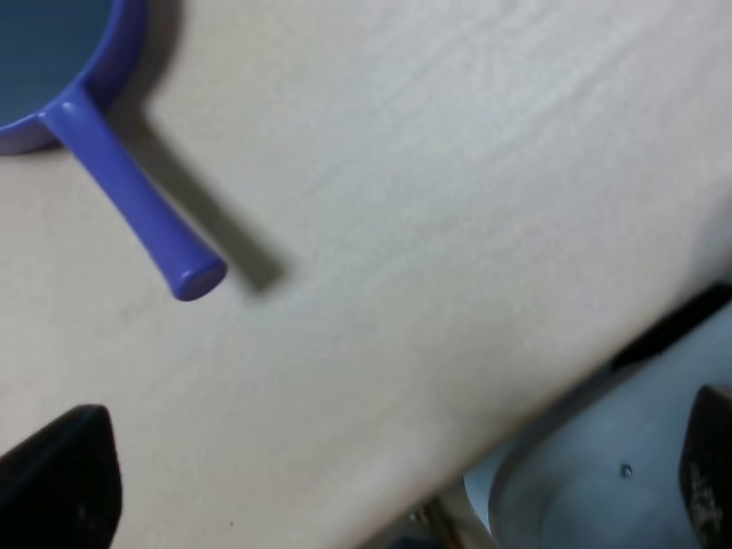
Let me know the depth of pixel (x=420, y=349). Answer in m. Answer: It's roughly 0.31 meters from the lens.
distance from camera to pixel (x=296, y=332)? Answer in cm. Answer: The camera is 31 centimeters from pixel (x=296, y=332).
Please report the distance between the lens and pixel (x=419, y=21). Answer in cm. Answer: It's 32 centimeters away.
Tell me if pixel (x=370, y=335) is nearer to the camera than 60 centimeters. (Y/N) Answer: Y.
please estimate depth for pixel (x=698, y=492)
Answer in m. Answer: Roughly 0.10 meters from the viewpoint.
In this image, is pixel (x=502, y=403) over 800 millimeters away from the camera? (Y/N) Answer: N.
